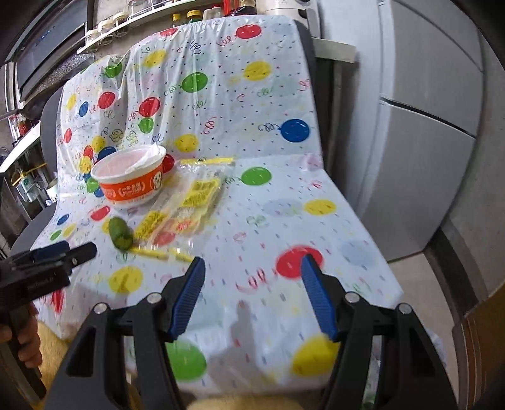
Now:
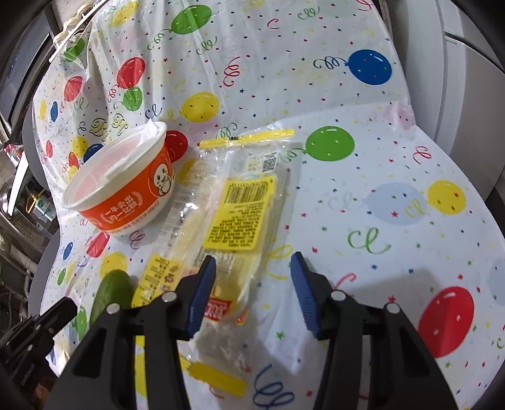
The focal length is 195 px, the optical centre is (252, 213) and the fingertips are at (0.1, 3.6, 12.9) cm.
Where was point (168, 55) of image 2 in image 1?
[175, 104]
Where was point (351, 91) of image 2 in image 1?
[278, 146]
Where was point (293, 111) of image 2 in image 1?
[239, 155]
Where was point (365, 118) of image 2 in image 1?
[283, 163]
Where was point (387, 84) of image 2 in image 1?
[304, 141]
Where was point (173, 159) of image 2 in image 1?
[163, 171]
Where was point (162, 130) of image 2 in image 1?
[162, 152]
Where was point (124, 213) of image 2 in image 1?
[132, 192]
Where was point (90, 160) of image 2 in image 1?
[109, 156]
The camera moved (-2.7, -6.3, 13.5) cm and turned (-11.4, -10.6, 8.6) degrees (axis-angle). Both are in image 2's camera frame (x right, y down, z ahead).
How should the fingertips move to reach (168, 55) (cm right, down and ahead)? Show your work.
Same point in image 1: (175, 104)
Lens distortion: large, but it mostly cancels out here
Corrected for the turn = (175, 104) rotated by (11.4, 10.6, -8.6) degrees = (188, 68)
Parallax in x = 188 - 168 = 20 px
Pixels from centre = 188 - 252 = -64 px
Depth = (focal length · move right - pixels from centre · move ahead) / parallax = (195 · (-2.7) - (-64) · 13.5) / 20 = (-526.5 - (-864)) / 20 = 337.5 / 20 = 16.9 cm
Right of the camera ≈ -10.7 cm
Down from the camera ≈ -20.1 cm
Offset = (right, down, depth) - fingertips = (-10.7, -20.1, 16.9) - (0.1, 3.6, 12.9) = (-10.8, -23.7, 4.0) cm
Between the fingers? no
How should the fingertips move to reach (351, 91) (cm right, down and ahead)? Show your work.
Same point in image 1: (278, 146)
Lens distortion: too large to triangulate
Depth by eye ≈ 16.6 cm
Right of the camera ≈ 11.1 cm
Down from the camera ≈ -13.7 cm
Offset = (right, down, depth) - fingertips = (11.1, -13.7, 16.6) - (0.1, 3.6, 12.9) = (11.0, -17.3, 3.7) cm
Between the fingers? no
